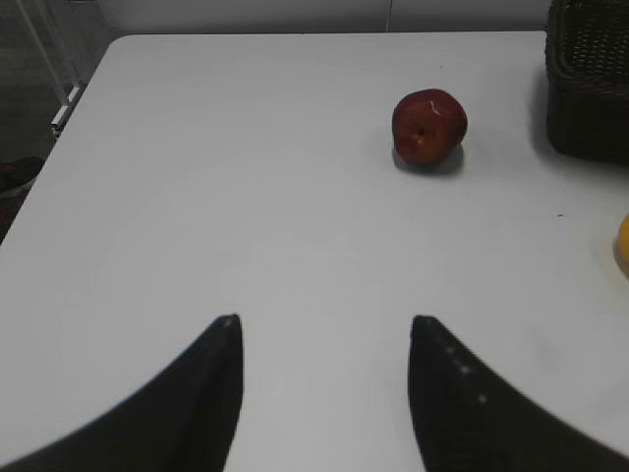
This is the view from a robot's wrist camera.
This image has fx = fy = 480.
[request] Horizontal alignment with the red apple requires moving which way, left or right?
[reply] right
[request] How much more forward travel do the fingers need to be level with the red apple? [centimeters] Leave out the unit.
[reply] 36.0
